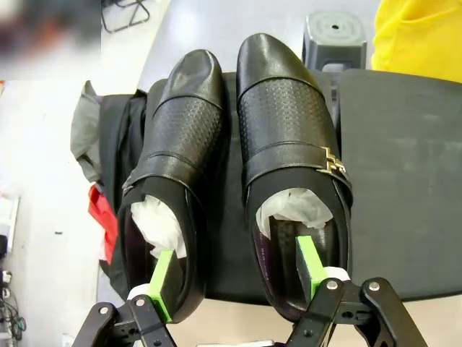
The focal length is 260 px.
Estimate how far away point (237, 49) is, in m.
1.568
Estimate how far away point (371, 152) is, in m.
0.244
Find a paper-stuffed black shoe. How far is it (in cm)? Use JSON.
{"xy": [289, 144], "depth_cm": 18.4}
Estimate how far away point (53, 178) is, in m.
1.670
